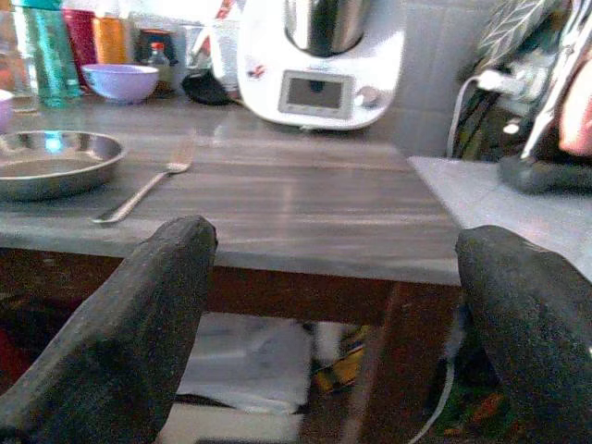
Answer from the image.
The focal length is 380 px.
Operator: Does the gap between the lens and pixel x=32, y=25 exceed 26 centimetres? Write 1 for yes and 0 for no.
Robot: 1
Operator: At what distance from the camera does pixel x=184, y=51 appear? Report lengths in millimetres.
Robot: ~839 millimetres
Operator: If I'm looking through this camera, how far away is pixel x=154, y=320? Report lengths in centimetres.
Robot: ~6.5 centimetres
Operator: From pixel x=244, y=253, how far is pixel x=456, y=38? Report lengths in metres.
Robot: ~0.816 metres
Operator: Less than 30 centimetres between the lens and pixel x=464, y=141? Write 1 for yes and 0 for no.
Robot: 0
